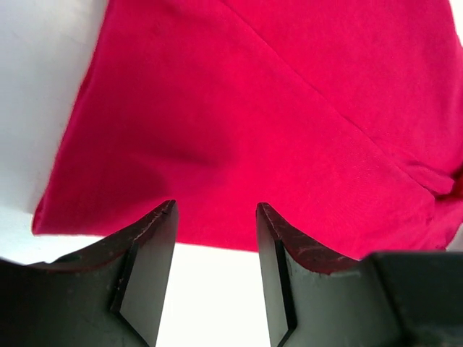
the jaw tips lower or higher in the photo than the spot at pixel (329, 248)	higher
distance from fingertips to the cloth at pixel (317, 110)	9.1 centimetres
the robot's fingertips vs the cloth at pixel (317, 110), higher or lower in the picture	lower
